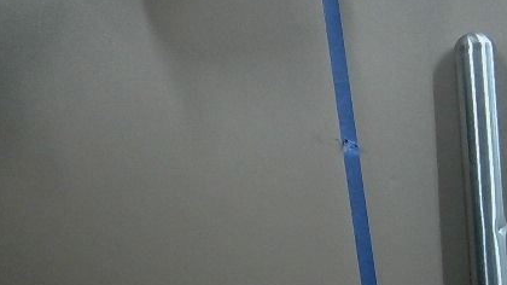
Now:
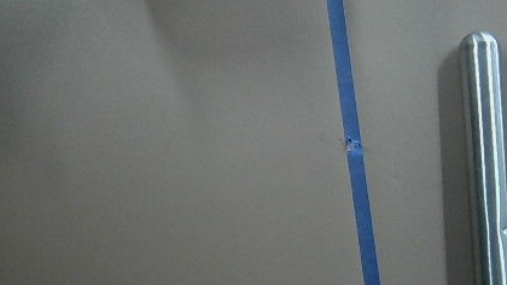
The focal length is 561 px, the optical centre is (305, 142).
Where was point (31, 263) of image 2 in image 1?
[31, 264]
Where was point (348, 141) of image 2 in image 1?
[344, 142]
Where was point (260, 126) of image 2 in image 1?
[257, 127]
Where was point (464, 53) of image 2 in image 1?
[459, 54]
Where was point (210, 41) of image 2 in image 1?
[207, 43]
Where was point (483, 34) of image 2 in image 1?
[478, 35]
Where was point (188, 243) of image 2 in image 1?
[186, 243]
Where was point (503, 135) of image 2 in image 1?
[499, 136]
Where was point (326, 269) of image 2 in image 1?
[323, 269]
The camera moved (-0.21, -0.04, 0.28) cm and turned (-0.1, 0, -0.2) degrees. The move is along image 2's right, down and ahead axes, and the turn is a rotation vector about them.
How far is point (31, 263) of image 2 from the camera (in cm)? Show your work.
In image 1: (31, 264)
Lens distortion: small
With the camera's turn undone = (31, 264) rotated by (0.1, 0, 0.2) degrees = (31, 262)
Shift in y = 262 - 263 = -1 px, too small to triangulate
Depth by eye ≈ 34.7 cm
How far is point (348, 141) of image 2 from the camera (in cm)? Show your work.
In image 1: (344, 142)
Lens distortion: small
With the camera's turn undone = (344, 142) rotated by (0.1, 0, 0.2) degrees = (344, 141)
Shift in x = 344 - 348 = -4 px, too small to triangulate
Depth by eye ≈ 35.1 cm
